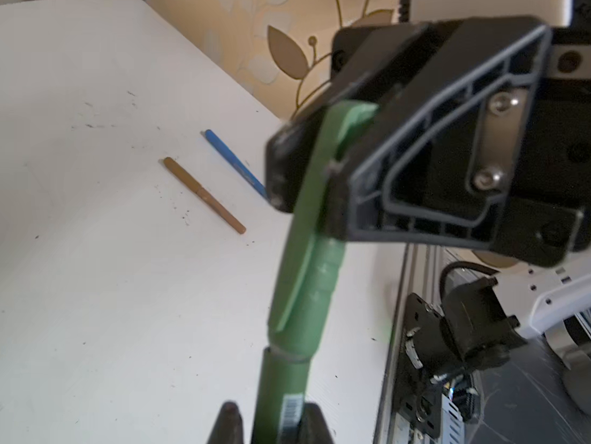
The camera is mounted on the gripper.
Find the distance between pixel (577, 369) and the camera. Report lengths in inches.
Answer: 28.0 in
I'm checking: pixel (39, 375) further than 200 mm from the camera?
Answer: yes
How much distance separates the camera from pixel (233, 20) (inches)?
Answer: 27.8 in
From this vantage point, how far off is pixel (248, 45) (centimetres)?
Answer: 72.0 cm
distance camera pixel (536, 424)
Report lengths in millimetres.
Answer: 599 mm
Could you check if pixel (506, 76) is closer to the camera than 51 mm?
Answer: no
